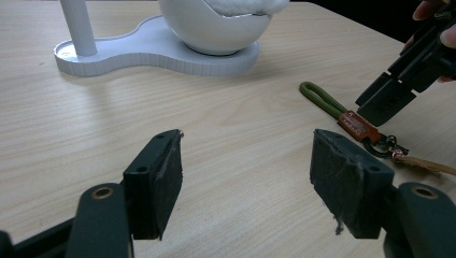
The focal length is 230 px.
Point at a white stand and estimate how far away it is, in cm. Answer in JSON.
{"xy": [89, 56], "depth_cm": 23.7}
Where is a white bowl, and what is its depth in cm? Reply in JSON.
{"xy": [215, 34], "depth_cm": 24.0}
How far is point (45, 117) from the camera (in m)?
0.184
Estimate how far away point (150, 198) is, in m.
0.068
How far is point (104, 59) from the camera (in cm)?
23.7
